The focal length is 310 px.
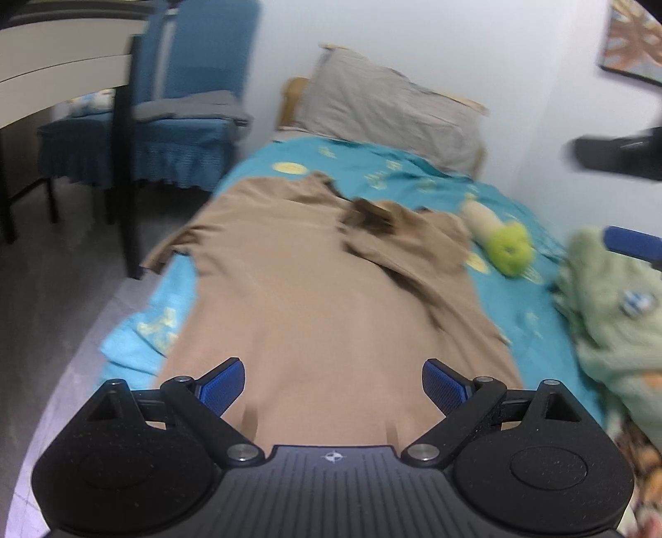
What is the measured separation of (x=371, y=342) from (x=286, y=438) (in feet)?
0.410

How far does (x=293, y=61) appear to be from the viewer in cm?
97.3

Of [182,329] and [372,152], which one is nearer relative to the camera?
[182,329]

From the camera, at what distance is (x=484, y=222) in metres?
0.570

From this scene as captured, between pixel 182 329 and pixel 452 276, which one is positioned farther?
pixel 452 276

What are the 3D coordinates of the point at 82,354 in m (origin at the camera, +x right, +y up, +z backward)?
(-0.642, -0.171, -0.590)

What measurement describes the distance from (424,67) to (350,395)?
1.252m

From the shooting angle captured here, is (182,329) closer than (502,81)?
Yes

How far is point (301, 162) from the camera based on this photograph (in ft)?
2.177

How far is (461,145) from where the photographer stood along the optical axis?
3.187 ft

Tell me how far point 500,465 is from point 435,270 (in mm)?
377

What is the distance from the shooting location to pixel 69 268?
77.0 centimetres

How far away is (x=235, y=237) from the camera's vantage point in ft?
1.228

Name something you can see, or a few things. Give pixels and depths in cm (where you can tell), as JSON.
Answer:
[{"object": "bed", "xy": [534, 315], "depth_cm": 46.8}, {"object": "pale green garment", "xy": [612, 311]}]

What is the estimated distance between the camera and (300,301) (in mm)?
310

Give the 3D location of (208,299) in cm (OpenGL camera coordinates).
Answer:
(-11.8, -1.1, -27.9)

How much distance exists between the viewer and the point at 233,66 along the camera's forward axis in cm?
95.8

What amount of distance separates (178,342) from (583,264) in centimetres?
61.0
